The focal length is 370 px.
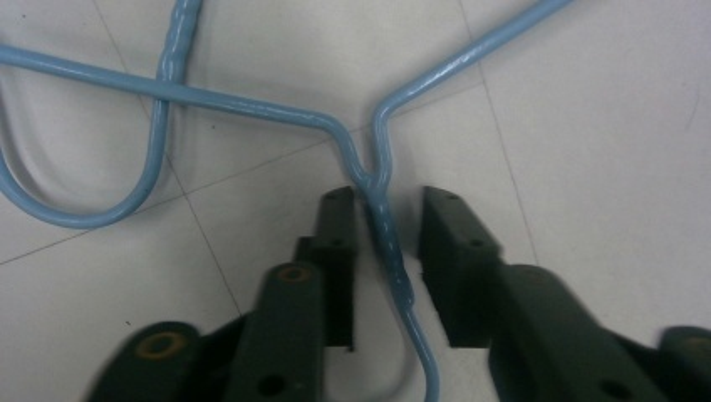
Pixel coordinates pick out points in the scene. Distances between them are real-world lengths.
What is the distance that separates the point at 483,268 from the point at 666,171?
0.254ft

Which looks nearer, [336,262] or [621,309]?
[336,262]

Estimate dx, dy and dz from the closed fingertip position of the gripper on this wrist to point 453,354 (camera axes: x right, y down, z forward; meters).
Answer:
(0.023, 0.044, 0.006)

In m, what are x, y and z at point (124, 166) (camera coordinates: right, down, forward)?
(-0.068, -0.010, 0.107)

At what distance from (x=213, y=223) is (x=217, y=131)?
0.028 m

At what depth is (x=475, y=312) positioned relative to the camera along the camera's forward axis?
73mm

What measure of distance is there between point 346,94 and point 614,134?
0.077 m

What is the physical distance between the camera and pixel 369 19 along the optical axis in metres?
0.097

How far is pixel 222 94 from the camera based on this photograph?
0.100m

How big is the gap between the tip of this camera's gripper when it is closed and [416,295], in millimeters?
26

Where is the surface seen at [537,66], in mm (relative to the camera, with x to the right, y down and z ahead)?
(50, -37, 99)

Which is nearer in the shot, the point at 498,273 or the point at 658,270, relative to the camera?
the point at 498,273

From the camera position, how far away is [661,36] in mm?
97

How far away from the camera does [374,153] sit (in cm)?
10.5

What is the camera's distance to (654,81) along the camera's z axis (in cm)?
9.9

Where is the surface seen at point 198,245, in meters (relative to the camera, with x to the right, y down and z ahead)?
(-0.048, 0.014, 0.112)

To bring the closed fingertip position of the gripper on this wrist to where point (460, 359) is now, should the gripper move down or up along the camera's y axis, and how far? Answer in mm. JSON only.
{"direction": "down", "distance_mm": 46}

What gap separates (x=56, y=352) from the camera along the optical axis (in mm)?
120

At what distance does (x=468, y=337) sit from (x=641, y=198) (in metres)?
0.074

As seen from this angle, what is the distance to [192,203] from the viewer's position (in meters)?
0.109

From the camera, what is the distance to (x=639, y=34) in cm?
9.7

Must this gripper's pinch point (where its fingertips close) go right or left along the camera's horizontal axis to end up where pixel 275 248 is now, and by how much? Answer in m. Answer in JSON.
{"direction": "left", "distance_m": 0.033}

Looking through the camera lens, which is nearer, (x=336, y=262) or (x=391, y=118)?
(x=336, y=262)

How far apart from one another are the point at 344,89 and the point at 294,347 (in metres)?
0.072

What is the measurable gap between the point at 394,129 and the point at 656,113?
73 millimetres
